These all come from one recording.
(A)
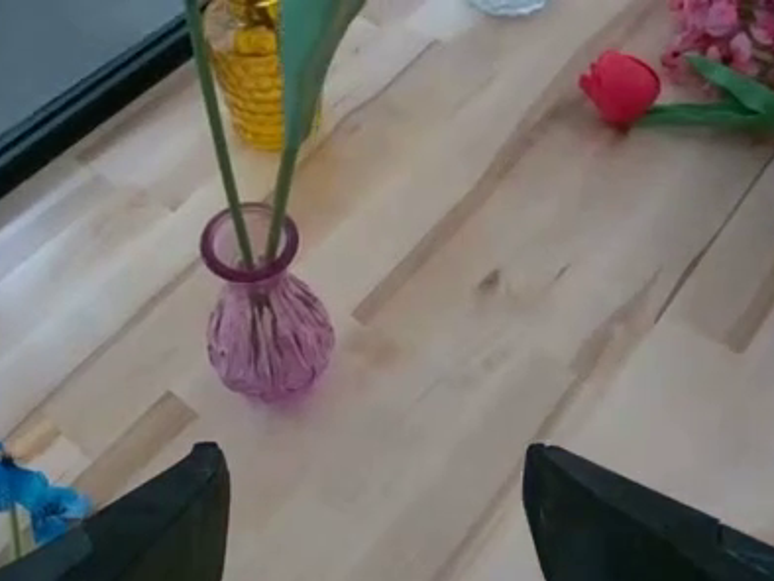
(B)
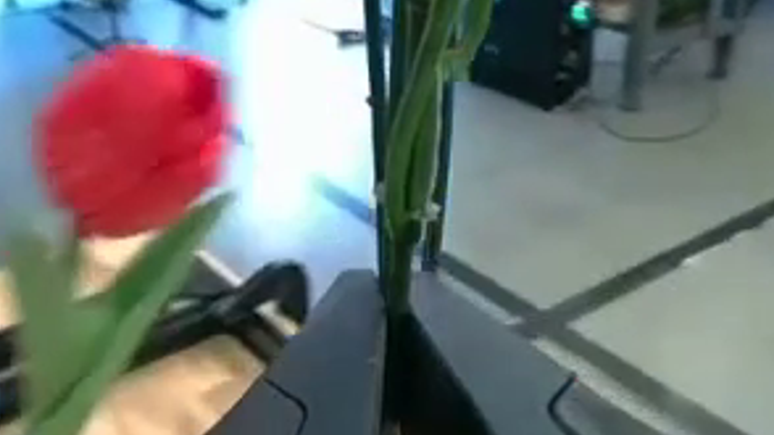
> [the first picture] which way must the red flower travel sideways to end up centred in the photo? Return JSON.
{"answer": "left"}
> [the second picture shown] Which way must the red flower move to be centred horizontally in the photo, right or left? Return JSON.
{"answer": "right"}
